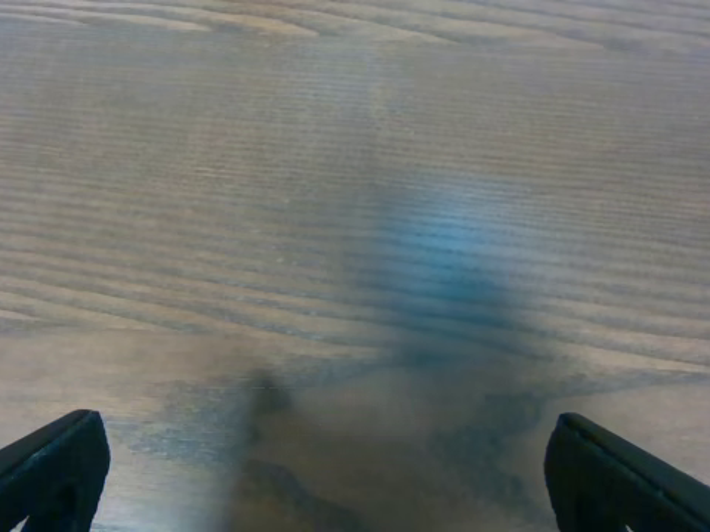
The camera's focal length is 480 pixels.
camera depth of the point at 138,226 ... 20.5 centimeters.
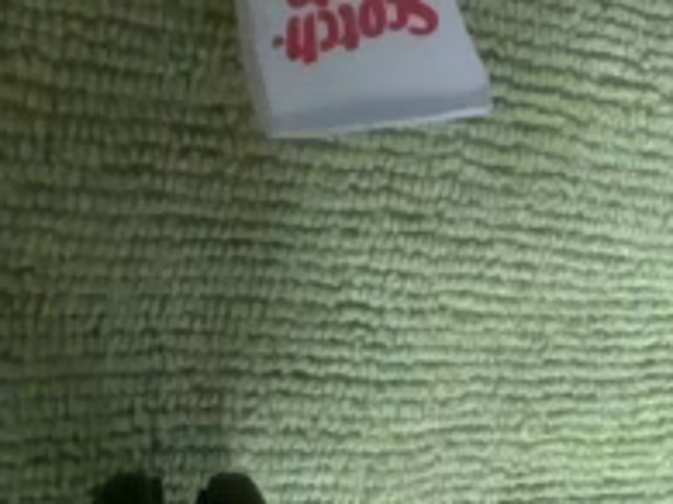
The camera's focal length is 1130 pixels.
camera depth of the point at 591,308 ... 12.8 centimeters.
